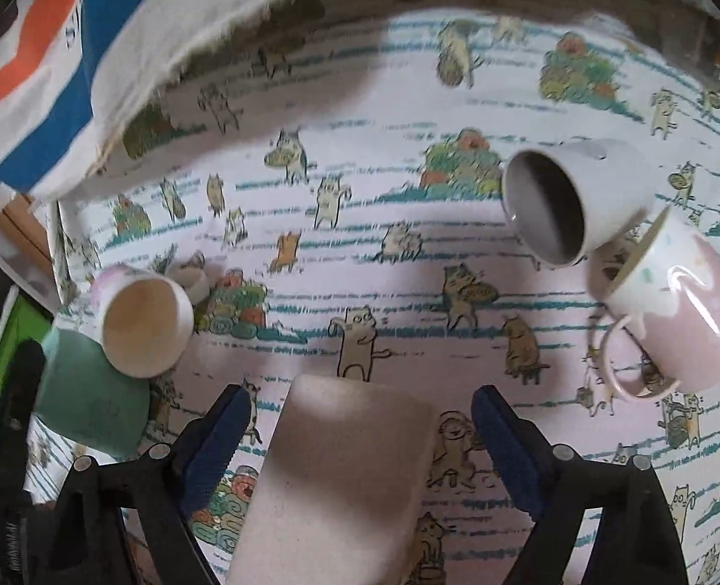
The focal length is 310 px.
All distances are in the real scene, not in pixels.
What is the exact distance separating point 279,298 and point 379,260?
0.260ft

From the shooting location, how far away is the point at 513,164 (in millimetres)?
181

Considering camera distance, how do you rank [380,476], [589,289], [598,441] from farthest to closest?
[589,289] > [598,441] > [380,476]

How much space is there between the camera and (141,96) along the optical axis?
4.59 inches

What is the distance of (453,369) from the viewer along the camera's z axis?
16.9cm

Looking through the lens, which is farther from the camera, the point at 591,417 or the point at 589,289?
the point at 589,289

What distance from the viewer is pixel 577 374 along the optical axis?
147 mm

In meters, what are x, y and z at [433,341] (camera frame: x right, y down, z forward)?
(0.045, 0.029, 0.182)

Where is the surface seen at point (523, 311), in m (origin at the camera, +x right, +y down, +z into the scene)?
(0.105, 0.012, 0.179)

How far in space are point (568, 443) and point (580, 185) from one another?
0.471 ft

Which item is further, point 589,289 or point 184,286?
point 184,286

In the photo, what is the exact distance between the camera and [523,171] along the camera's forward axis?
0.188 meters

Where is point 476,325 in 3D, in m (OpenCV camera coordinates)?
(0.072, 0.020, 0.181)

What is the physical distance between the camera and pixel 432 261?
0.703ft

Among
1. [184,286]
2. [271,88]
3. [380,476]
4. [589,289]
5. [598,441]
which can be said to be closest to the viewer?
[380,476]

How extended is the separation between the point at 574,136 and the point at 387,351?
233mm

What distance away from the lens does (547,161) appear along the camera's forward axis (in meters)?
0.173

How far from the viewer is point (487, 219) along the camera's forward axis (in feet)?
0.741

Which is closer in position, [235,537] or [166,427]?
[235,537]

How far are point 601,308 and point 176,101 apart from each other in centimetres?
38.4

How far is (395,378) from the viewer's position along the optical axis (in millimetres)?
174

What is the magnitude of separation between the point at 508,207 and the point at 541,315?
0.285ft

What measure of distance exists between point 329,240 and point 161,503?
0.219 m
